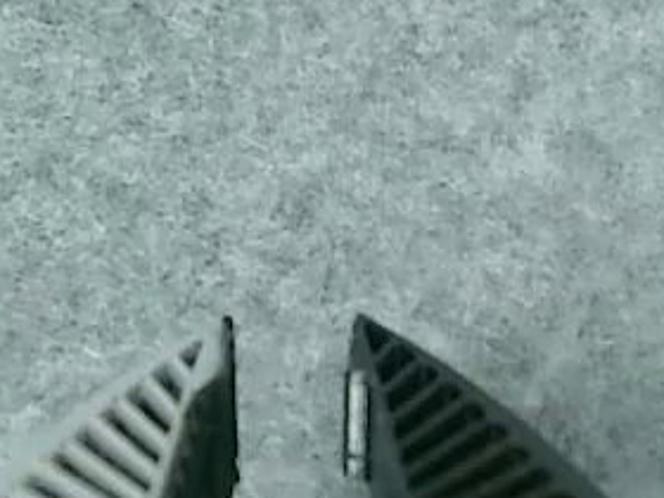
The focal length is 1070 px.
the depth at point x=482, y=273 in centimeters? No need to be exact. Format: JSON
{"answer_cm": 18}
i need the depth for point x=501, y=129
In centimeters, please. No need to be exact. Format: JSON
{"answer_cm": 19}
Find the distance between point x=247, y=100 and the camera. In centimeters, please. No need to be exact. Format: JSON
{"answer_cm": 19}
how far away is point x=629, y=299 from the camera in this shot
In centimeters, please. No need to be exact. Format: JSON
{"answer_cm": 18}
